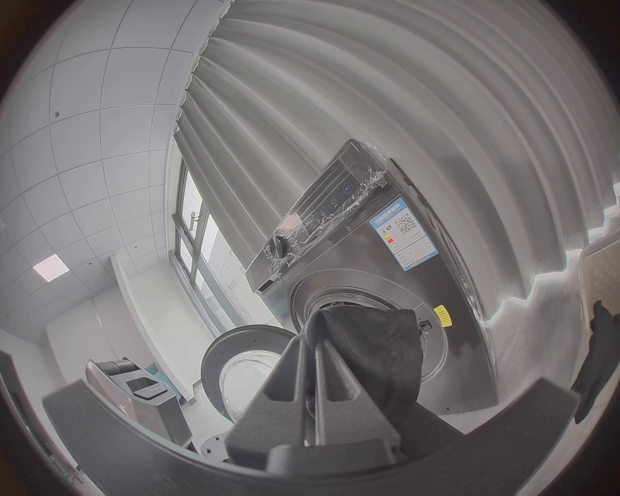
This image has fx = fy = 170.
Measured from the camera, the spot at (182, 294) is 122.9 inches away.
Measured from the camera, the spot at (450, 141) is 16.1 inches away.
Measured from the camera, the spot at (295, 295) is 19.2 inches away.
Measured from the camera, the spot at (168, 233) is 108.1 inches away.
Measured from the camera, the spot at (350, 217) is 11.5 inches away.
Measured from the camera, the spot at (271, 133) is 34.0 inches away.
